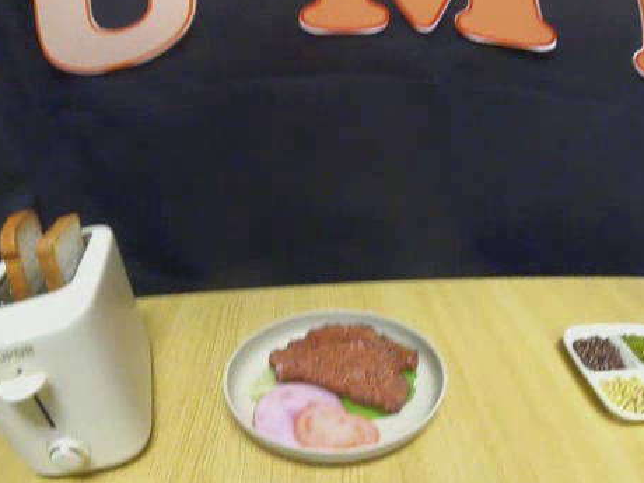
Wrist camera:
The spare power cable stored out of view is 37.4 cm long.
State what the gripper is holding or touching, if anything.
Nothing visible

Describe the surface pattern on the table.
Light wood grain

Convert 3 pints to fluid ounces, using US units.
48 fluid ounces

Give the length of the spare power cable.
37.4 cm

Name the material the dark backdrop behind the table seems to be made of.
Fabric

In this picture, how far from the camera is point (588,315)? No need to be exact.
Approximately 51 cm.

